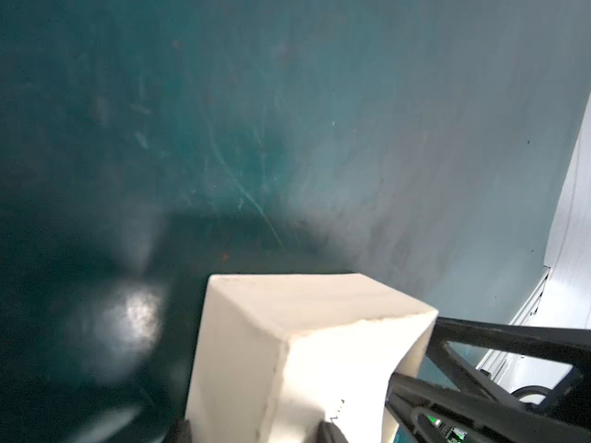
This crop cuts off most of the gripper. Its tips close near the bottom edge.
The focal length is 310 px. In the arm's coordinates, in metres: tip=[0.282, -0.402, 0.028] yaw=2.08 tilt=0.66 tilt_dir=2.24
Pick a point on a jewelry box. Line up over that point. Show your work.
Jewelry box: at (296, 304)
Spot straight below the gripper: (258, 442)
Offset right in the picture: about 0.013 m
Offset up in the picture: about 0.041 m
Picture right, in the arm's axes = (cos(yaw), sin(yaw)) = (cos(2.08), sin(2.08)) = (-0.487, 0.873)
Picture up, in the arm's axes = (-sin(yaw), cos(yaw)) = (-0.873, -0.487)
Move = offset right * picture right + offset up * picture up = 0.013 * (-0.487, 0.873) + 0.041 * (-0.873, -0.487) = (-0.042, -0.009) m
Target = tip + move = (0.282, -0.402) + (-0.042, -0.009) = (0.240, -0.411) m
Length of the move = sqrt((-0.042)^2 + (-0.009)^2) = 0.043 m
Already lined up (within 0.02 m)? 0.043 >= 0.02, so no
